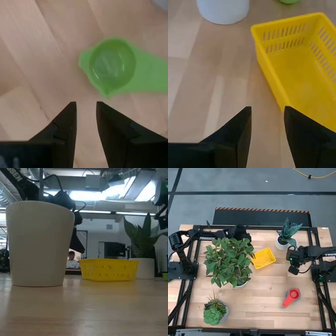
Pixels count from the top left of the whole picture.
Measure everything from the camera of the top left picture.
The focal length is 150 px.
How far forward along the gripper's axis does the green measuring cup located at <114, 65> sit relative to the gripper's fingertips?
roughly 2.3 in
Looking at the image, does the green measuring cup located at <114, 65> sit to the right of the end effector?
yes
